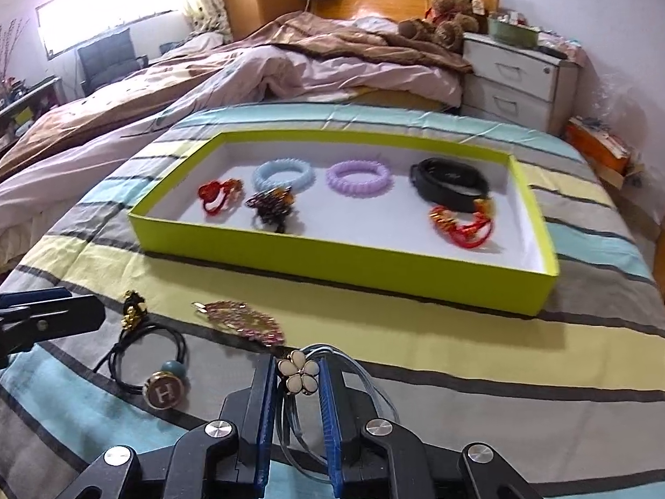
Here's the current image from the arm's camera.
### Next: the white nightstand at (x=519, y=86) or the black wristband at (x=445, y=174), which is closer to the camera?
The black wristband is nearer.

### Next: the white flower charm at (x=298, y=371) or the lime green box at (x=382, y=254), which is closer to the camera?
The white flower charm is nearer.

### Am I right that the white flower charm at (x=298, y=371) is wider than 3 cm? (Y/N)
N

